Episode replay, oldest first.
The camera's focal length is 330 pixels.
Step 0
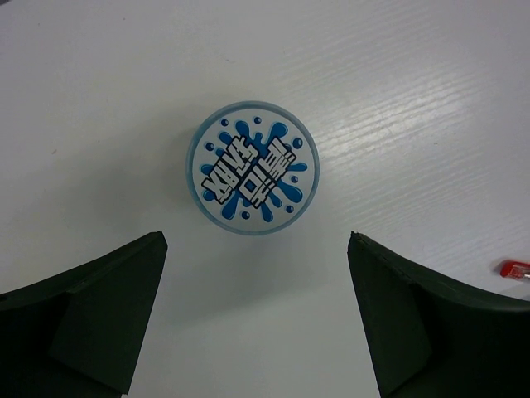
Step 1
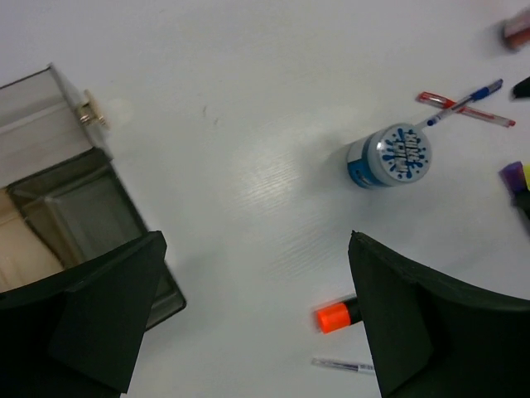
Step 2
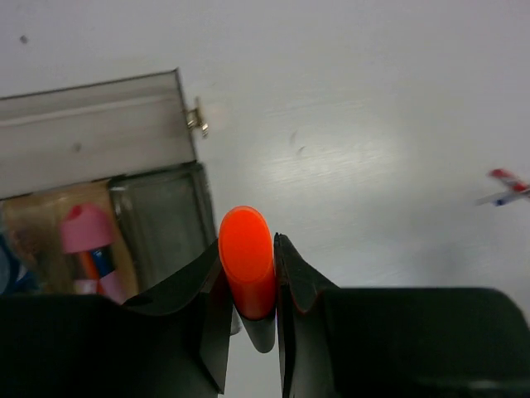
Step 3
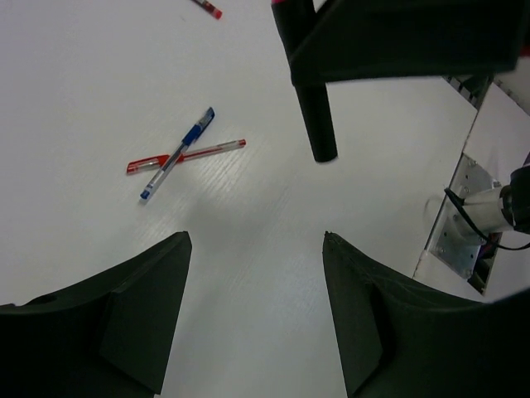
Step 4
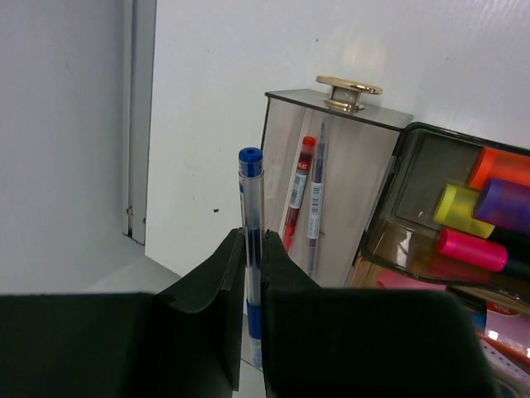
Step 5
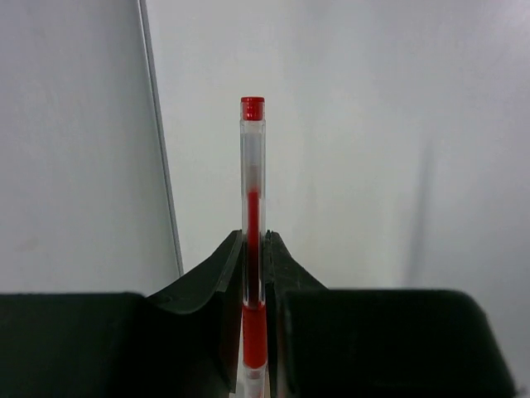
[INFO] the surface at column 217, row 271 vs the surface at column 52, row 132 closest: the surface at column 217, row 271
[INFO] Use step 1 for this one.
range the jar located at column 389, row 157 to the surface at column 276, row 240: 15 cm
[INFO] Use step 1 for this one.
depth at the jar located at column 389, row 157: 33 cm
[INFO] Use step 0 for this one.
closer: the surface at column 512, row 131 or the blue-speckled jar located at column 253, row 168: the blue-speckled jar located at column 253, row 168
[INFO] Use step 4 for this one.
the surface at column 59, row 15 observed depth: 29 cm
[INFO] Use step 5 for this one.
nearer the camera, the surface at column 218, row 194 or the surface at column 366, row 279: the surface at column 366, row 279
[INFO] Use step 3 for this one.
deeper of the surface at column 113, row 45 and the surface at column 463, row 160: the surface at column 463, row 160
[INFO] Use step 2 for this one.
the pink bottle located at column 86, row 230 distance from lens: 28 cm
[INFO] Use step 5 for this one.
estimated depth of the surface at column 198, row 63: 41 cm
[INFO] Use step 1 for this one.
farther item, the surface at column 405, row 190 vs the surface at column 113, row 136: the surface at column 405, row 190
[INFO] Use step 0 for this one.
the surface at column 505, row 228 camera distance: 22 cm
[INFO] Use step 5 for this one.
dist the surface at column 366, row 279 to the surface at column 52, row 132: 47 cm
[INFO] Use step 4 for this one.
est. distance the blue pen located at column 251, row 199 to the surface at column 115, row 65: 31 cm
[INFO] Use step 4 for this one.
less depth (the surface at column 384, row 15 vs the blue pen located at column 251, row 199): the blue pen located at column 251, row 199
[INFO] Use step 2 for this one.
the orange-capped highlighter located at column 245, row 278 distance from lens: 10 cm
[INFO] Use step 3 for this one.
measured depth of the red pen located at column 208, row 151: 40 cm
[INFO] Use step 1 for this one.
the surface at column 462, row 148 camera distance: 42 cm
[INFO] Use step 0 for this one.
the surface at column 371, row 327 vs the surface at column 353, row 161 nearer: the surface at column 371, row 327
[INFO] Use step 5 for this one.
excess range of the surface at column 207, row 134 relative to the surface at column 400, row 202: 15 cm
